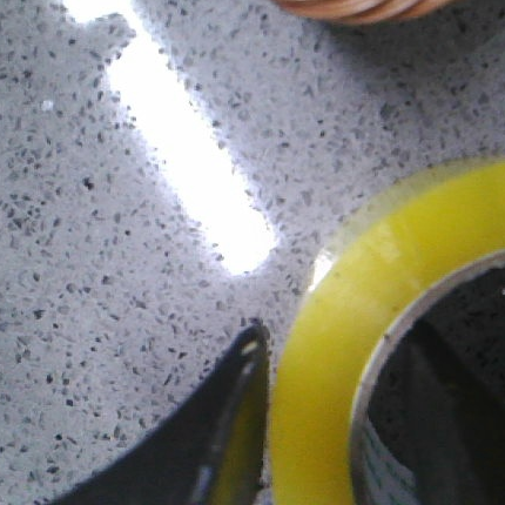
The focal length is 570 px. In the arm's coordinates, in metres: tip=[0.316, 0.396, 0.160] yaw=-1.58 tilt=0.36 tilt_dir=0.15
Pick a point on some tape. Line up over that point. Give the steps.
Tape: at (453, 216)
Spot straight below the gripper: (332, 367)
Error right in the picture ≈ 0.022 m
Error up in the picture ≈ 0.030 m
Picture right, in the arm's axes = (cos(yaw), sin(yaw)) = (cos(-1.58), sin(-1.58)) = (-0.009, -1.000)
Picture up, in the arm's axes = (-sin(yaw), cos(yaw)) = (1.000, -0.009)
Move = error right × picture right + error up × picture up = 0.022 × (-0.009, -1.000) + 0.030 × (1.000, -0.009) = (0.030, -0.022) m
Target = tip + move = (0.316, 0.396) + (0.030, -0.022) = (0.346, 0.374) m
Length of the move = √(0.030² + (-0.022)²) = 0.037 m
Already lined up (within 0.02 m)? 0.037 ≥ 0.02, so no
